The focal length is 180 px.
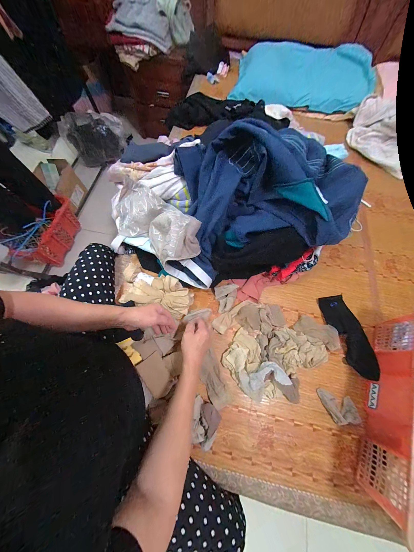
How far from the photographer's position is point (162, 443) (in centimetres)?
32.0

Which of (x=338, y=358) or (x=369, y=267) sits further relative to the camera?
(x=369, y=267)

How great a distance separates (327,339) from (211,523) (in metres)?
0.50

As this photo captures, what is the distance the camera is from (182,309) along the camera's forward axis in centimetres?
55.7

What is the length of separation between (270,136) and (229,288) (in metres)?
0.40

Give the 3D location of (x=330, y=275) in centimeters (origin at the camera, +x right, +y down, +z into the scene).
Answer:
(43.1, -0.3, 64.2)

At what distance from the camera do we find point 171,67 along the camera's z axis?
1079 mm

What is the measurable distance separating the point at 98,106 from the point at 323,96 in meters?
1.51

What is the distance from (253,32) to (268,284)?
1492 millimetres

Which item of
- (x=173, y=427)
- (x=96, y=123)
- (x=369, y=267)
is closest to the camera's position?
(x=173, y=427)

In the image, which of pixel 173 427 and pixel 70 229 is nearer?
pixel 173 427

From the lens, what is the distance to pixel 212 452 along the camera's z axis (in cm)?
46.1

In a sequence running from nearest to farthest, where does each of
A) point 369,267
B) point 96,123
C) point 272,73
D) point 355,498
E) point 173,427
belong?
point 173,427 < point 355,498 < point 369,267 < point 272,73 < point 96,123

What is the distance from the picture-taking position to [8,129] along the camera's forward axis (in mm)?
1232

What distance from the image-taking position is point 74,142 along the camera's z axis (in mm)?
1210

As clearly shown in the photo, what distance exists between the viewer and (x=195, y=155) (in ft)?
1.58

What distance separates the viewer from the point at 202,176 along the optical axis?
1.603 feet

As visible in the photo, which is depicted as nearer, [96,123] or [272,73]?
[272,73]

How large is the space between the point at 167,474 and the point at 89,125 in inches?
64.13

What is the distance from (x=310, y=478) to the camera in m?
0.44

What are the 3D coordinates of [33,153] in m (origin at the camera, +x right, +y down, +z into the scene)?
(-1.281, -0.907, 1.360)

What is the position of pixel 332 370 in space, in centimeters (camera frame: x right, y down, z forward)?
(36.1, 27.3, 52.9)

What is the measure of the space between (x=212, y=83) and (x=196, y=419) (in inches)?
61.55
